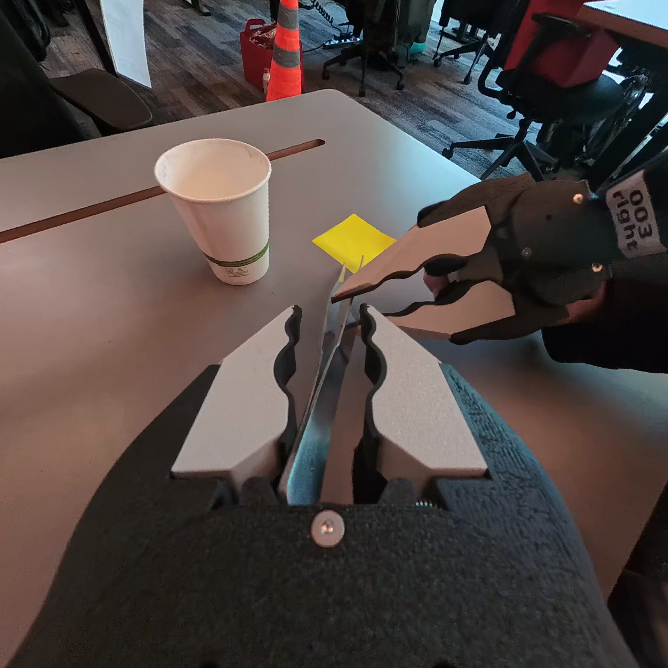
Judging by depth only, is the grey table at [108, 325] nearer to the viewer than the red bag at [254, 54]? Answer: yes
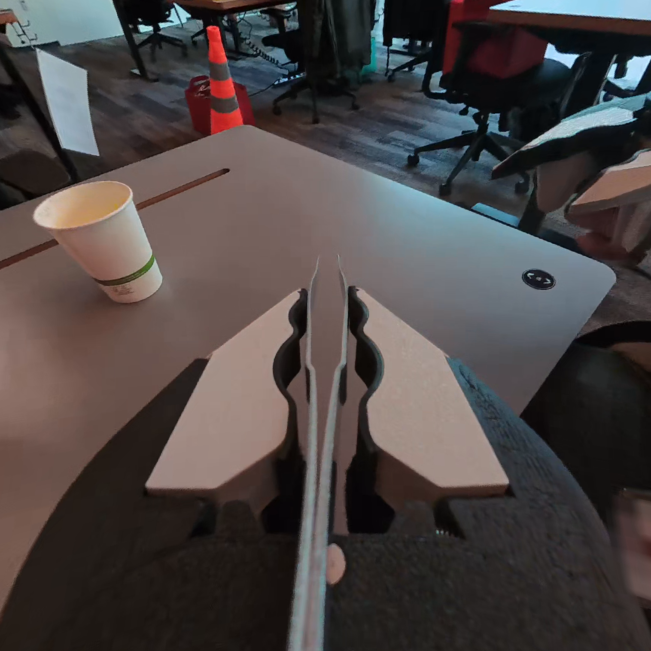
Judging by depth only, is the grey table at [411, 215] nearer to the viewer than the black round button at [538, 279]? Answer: no
